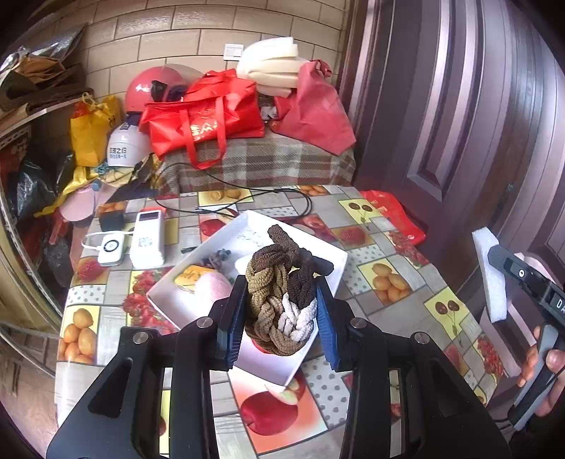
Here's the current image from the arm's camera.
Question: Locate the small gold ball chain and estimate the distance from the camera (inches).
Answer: Not found.

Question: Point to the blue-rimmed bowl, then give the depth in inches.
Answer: Not in frame.

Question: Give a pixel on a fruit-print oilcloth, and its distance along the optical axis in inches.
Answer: (384, 278), 17.4 in

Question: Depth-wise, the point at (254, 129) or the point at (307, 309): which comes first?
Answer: The point at (307, 309).

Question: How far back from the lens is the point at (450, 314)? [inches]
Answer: 14.1 in.

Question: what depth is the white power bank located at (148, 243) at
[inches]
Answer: 14.6 in.

